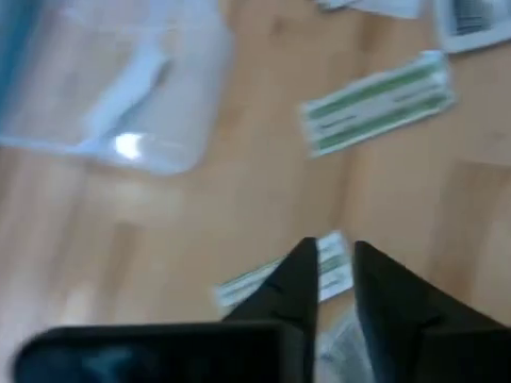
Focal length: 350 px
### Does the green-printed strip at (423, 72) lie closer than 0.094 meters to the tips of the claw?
No.

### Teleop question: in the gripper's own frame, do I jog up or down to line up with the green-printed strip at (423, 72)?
Up.

